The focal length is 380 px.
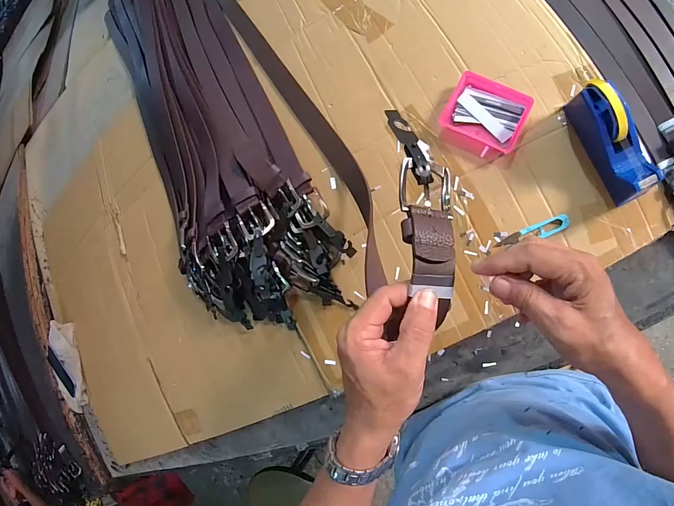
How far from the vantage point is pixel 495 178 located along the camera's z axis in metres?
0.47

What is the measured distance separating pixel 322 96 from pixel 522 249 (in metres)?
0.44

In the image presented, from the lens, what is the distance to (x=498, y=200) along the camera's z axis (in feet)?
1.53

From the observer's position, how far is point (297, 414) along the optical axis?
2.009 ft

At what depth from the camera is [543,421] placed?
0.994 feet

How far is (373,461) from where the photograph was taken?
0.897ft

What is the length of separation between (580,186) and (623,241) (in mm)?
96

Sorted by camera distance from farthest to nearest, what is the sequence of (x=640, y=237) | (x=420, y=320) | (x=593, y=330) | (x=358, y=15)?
(x=358, y=15) > (x=640, y=237) > (x=420, y=320) > (x=593, y=330)

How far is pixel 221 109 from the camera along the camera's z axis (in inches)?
24.31

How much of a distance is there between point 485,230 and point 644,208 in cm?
23.3

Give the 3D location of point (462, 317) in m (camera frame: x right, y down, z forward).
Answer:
(0.167, 0.086, 0.484)

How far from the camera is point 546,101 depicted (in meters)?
0.44

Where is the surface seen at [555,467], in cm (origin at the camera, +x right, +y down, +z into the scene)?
(17.6, 18.2, 24.3)

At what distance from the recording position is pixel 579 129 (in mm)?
412

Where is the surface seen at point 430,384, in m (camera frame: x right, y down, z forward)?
(0.133, 0.192, 0.518)

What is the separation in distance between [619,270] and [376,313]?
1.227 ft

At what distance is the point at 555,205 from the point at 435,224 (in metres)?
0.26

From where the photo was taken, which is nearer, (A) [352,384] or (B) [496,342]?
(A) [352,384]

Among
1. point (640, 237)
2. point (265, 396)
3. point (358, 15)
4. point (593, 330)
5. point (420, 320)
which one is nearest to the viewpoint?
point (593, 330)

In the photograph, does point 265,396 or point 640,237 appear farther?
point 265,396

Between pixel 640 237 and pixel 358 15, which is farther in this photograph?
pixel 358 15

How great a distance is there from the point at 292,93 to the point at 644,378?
0.60m

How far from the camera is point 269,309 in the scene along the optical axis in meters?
0.60
